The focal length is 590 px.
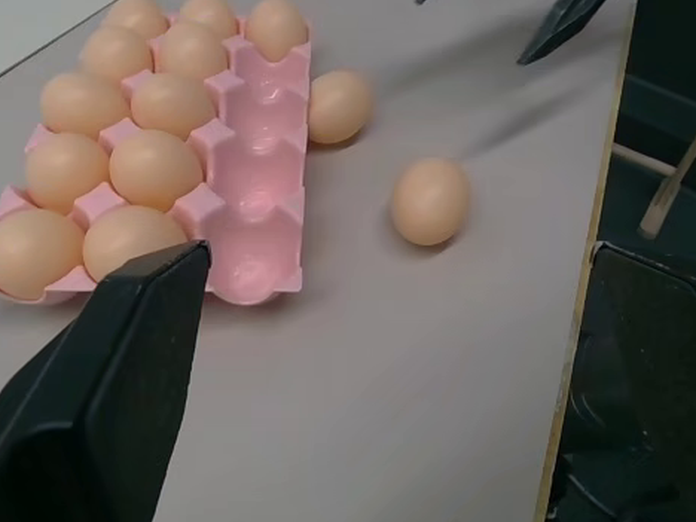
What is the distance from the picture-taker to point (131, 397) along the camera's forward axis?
0.07 meters

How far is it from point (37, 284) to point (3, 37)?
262 millimetres

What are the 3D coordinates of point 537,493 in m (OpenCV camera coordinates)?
(0.067, 0.082, 0.210)

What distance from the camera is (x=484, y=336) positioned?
0.825 ft

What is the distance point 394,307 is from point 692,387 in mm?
184

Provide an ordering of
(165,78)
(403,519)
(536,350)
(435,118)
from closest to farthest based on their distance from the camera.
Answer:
1. (403,519)
2. (536,350)
3. (165,78)
4. (435,118)

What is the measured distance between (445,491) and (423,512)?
11mm

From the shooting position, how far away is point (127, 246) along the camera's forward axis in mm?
229

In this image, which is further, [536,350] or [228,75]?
[228,75]

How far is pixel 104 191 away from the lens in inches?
10.05

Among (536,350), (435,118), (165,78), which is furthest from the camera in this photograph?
(435,118)

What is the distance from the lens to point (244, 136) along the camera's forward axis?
0.30 metres

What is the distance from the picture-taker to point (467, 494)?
21.0cm

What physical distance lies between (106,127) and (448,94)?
0.20m

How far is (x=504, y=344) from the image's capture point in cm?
24.9

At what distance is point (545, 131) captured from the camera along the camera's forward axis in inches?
13.48

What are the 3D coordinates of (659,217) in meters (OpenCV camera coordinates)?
(0.724, -0.101, 1.352)

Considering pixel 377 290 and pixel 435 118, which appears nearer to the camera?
pixel 377 290

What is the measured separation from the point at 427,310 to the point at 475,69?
20.4 cm

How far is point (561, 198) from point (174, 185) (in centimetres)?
19.4

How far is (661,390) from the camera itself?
84 mm

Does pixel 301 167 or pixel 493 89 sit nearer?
pixel 301 167

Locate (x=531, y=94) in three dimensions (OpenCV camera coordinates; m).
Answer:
(0.117, -0.106, 0.368)
